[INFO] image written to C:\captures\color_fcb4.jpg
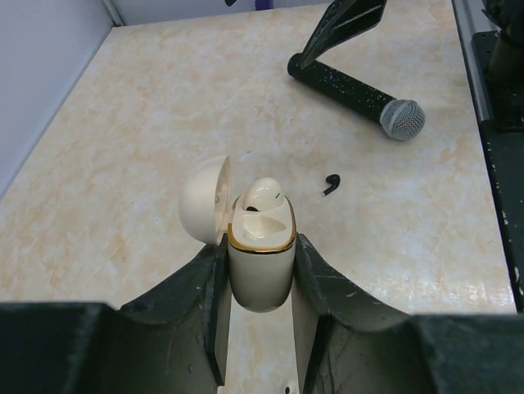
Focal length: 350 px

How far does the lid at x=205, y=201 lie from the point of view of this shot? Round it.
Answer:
approximately 11 centimetres
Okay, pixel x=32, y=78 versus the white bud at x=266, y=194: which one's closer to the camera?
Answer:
the white bud at x=266, y=194
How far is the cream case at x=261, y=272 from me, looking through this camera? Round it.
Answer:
approximately 11 centimetres
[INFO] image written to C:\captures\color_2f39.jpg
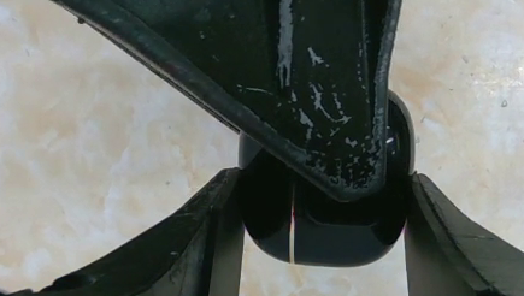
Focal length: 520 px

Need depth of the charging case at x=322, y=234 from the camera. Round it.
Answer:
approximately 13 centimetres
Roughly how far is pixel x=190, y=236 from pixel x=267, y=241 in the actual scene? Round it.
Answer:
approximately 4 centimetres
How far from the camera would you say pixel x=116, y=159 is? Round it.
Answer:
approximately 31 centimetres
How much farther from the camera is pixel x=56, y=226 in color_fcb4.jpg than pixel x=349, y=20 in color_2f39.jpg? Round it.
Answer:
41 centimetres
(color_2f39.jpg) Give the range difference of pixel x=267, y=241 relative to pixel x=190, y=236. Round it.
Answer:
approximately 3 centimetres
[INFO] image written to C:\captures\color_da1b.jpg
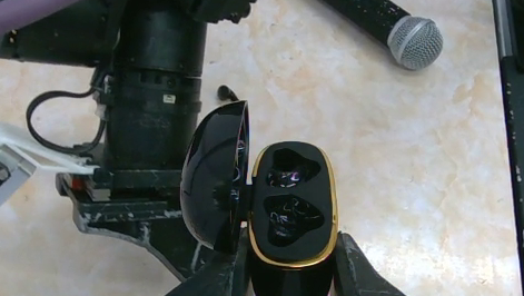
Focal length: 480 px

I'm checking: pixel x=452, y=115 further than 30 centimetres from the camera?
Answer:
yes
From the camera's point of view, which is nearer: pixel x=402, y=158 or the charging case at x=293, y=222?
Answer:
the charging case at x=293, y=222
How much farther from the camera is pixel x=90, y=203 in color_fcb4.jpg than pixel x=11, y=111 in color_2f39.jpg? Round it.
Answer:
20 centimetres
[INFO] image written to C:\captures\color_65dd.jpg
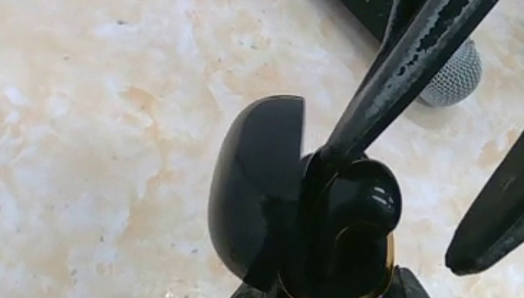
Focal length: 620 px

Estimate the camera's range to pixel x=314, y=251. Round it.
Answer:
approximately 11 centimetres
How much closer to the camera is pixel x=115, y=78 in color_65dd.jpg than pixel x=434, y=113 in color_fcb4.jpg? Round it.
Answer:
10 centimetres
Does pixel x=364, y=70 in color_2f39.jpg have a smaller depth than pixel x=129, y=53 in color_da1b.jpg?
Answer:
yes
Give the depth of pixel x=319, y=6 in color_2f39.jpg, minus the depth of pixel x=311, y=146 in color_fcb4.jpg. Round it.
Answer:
-40 centimetres
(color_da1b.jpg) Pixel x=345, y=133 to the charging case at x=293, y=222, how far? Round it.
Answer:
approximately 36 centimetres
